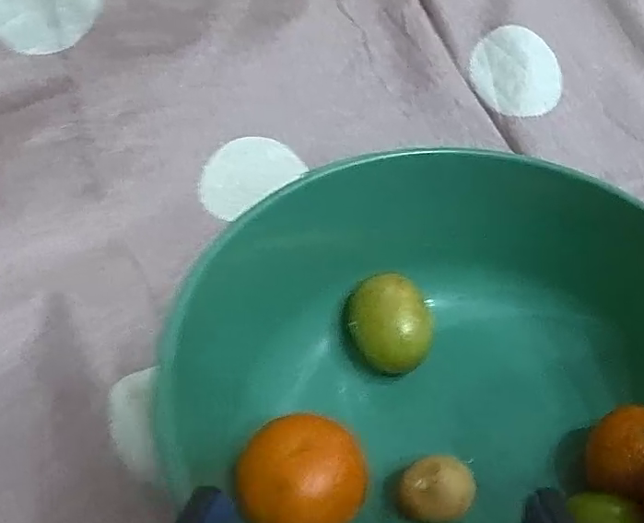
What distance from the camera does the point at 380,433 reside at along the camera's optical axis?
0.222 meters

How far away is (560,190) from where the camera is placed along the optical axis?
0.225 metres

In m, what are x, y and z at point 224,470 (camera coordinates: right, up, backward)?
(-0.033, -0.067, -0.175)

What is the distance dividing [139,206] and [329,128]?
13.3 centimetres

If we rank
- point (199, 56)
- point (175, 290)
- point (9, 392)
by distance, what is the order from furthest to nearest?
point (199, 56) → point (175, 290) → point (9, 392)

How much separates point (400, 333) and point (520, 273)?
7.0 centimetres

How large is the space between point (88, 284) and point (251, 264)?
0.351 feet

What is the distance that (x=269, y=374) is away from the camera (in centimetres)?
21.7

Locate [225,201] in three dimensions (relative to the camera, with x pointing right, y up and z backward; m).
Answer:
(-0.060, 0.038, -0.345)

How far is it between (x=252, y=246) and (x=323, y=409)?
0.073 metres

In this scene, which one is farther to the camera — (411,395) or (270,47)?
(270,47)

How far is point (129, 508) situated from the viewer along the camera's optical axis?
17.9cm

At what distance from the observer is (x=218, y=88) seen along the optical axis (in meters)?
0.359

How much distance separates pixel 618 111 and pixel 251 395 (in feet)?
1.064

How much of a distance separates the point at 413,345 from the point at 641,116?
270 mm

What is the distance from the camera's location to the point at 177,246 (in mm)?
317

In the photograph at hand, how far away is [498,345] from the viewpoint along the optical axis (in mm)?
247

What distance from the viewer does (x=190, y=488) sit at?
12.9 centimetres

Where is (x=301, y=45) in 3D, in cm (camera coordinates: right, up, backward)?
(-1.7, 15.3, -37.9)

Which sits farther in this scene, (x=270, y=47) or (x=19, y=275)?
(x=270, y=47)

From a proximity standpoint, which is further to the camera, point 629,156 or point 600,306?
point 629,156

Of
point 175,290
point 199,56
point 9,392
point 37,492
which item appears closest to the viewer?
point 37,492

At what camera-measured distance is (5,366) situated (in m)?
0.240
